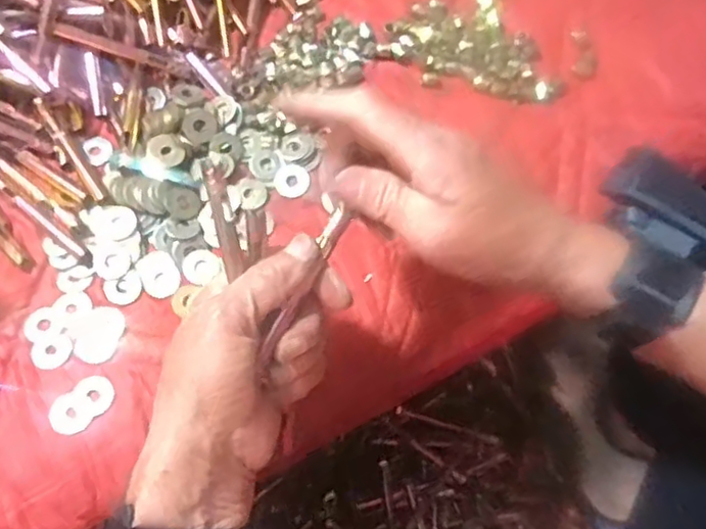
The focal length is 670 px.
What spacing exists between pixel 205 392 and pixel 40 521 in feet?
0.47

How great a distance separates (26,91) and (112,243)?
0.12 meters

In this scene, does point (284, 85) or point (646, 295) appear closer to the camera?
point (646, 295)

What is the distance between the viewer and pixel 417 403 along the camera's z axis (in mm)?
735

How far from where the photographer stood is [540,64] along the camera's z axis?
486mm

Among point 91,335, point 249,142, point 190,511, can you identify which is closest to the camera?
point 190,511

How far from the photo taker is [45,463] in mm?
364

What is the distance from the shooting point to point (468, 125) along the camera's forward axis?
1.521ft

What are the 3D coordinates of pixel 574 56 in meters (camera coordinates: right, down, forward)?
(0.158, -0.149, 0.486)

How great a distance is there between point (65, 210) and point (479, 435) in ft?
1.63

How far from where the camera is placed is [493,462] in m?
0.73

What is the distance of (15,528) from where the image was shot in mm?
349

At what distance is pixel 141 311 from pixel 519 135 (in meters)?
0.27

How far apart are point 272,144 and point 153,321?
0.14 m

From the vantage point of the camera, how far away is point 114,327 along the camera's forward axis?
393mm

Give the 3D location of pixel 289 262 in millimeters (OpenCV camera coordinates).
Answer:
(-30, -1, 315)

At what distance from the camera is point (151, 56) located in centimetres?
44.5

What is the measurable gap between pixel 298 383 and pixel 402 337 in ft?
0.32

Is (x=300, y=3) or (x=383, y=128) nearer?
(x=383, y=128)

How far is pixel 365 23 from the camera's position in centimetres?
48.2

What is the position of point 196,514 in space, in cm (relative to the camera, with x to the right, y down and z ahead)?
(-6.7, 10.7, 28.9)

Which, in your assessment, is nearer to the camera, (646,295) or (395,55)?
(646,295)

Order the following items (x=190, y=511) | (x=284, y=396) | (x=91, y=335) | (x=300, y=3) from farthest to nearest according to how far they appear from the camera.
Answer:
(x=300, y=3)
(x=91, y=335)
(x=284, y=396)
(x=190, y=511)
